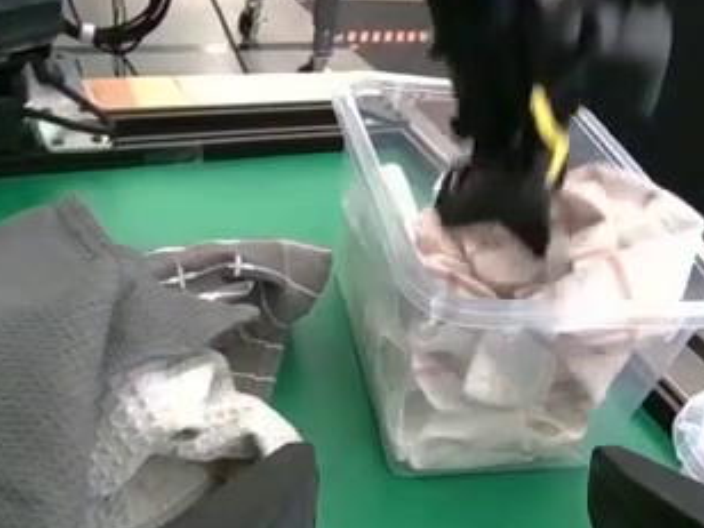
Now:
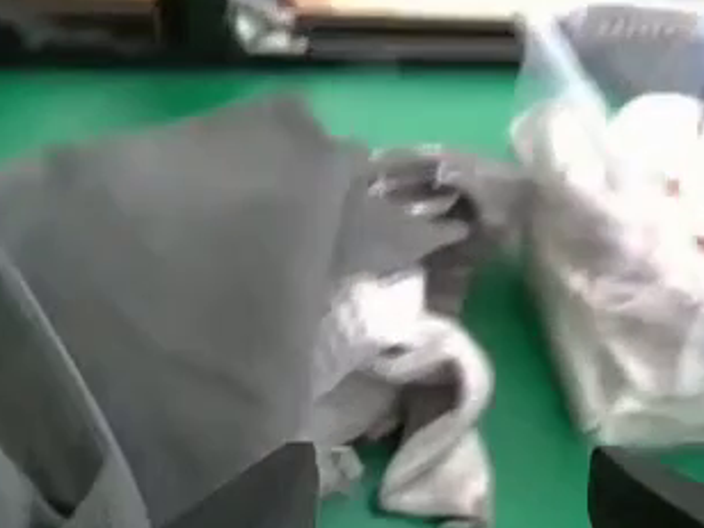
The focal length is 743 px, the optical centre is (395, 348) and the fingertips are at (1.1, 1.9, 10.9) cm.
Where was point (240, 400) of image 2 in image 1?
[14, 505]
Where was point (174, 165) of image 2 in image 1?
out of view
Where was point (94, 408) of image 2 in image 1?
out of view
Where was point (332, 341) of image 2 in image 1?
[122, 433]
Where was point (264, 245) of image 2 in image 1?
[39, 353]
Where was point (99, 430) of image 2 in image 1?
out of view
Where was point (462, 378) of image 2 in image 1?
[262, 449]
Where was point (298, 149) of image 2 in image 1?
[80, 254]
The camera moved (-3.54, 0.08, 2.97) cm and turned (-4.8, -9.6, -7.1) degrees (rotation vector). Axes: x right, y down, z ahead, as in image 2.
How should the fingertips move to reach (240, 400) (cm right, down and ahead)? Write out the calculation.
In image 1: (14, 505)
Lens distortion: small
Corrected for the turn = (14, 505) rotated by (4.8, 9.6, 7.1) degrees = (152, 396)
Disparity in x = 152 − 240 = -88 px
Pixels from centre = 152 − 395 = -243 px
Depth = (focal length × move right − pixels from centre × move ahead) ÷ disparity = (743 × (-3.54) − (-243) × 2.97) ÷ (-88) = (-2630.22 − (-721.71)) ÷ (-88) = -1908.51 ÷ (-88) = 21.7 cm
Right of the camera = (x − centre x) × depth ÷ focal length = (240 − 395) × 21.7 ÷ 743 = -4.5 cm
Down from the camera = (y − centre y) × depth ÷ focal length = (400 − 348) × 21.7 ÷ 743 = 1.5 cm
From the fingertips = (right, down, depth) − fingertips = (-4.5, 1.5, 21.7) − (1.1, 1.9, 10.9) = (-5.6, -0.4, 10.8) cm
Would closing now pinch that exact spot? no
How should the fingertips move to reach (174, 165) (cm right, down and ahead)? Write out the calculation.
In image 1: out of view, so can't triangulate
Depth by eye ≈ 29.4 cm
Right of the camera = (x − centre x) × depth ÷ focal length = (174 − 395) × 29.4 ÷ 743 = -8.7 cm
Down from the camera = (y − centre y) × depth ÷ focal length = (165 − 348) × 29.4 ÷ 743 = -7.2 cm
From the fingertips = (right, down, depth) − fingertips = (-8.7, -7.2, 29.4) − (1.1, 1.9, 10.9) = (-9.8, -9.1, 18.5) cm
Would closing now pinch that exact spot? no
